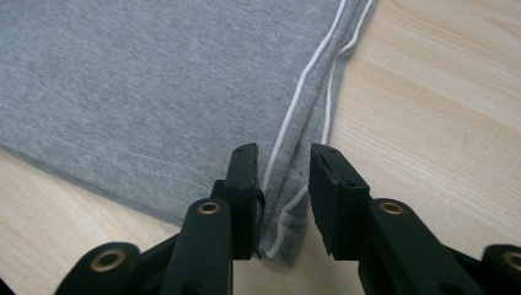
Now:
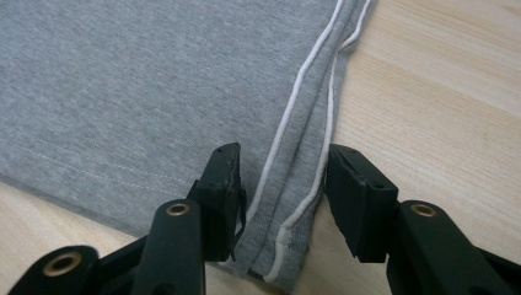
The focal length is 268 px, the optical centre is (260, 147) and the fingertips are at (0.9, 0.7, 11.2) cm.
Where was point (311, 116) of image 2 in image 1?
[311, 114]
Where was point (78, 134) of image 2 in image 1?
[101, 125]
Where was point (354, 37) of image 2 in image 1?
[351, 44]
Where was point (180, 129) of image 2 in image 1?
[193, 123]
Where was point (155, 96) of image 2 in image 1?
[170, 93]
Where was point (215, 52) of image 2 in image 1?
[225, 54]
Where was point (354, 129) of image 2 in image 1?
[349, 127]
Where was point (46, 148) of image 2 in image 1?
[73, 137]
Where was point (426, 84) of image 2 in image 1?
[415, 88]
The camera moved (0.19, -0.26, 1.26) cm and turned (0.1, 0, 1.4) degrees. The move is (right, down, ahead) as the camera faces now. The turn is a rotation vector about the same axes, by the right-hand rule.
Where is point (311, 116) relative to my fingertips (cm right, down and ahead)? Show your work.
Match in image 1: (311, 114)
Lens distortion: small
Without the rotation = (311, 114) rotated by (-0.1, 0, -1.4) degrees = (310, 113)
Parallax in y = 113 - 116 = -3 px, too small to triangulate
Depth ≈ 10.9 cm
Right of the camera = (x - centre x) × depth / focal length = (311 - 260) × 10.9 / 268 = 2.1 cm
Down from the camera = (y - centre y) × depth / focal length = (116 - 147) × 10.9 / 268 = -1.3 cm
Offset = (right, down, depth) - fingertips = (2.1, -1.3, 10.9) - (0.9, 0.7, 11.2) = (1.2, -2.0, -0.3) cm
Would the fingertips close on that exact spot? no
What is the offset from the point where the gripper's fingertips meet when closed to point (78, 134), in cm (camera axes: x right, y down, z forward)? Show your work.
Match in image 1: (101, 125)
Lens distortion: small
Without the rotation = (101, 125) rotated by (-0.1, 0, -1.4) degrees = (101, 129)
Parallax in x = 101 - 78 = 23 px
Pixels from centre = 101 - 260 = -159 px
Depth = (focal length × move right - pixels from centre × move ahead) / parallax = (268 × 0.19 - (-159) × 1.26) / 23 = (50.92 - (-200.34)) / 23 = 251.26 / 23 = 10.9 cm
Right of the camera = (x - centre x) × depth / focal length = (78 - 260) × 10.9 / 268 = -7.4 cm
Down from the camera = (y - centre y) × depth / focal length = (134 - 147) × 10.9 / 268 = -0.5 cm
Offset = (right, down, depth) - fingertips = (-7.4, -0.5, 10.9) - (0.9, 0.7, 11.2) = (-8.3, -1.2, -0.3) cm
Would the fingertips close on that exact spot? no
